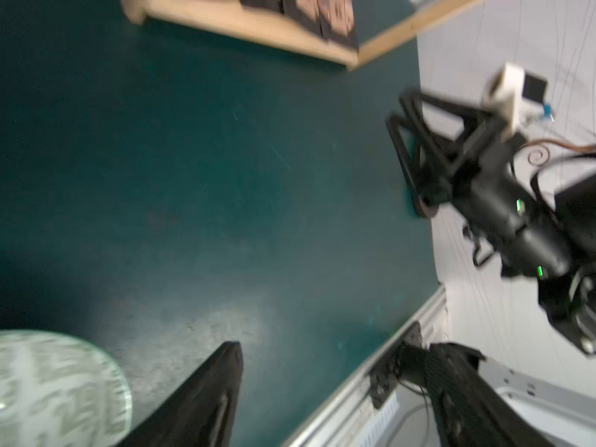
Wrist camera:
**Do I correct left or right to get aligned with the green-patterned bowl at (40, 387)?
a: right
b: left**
b: left

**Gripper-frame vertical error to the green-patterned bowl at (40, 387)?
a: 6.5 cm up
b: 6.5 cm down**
b: 6.5 cm down

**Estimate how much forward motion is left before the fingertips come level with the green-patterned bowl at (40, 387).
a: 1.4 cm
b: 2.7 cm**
b: 2.7 cm

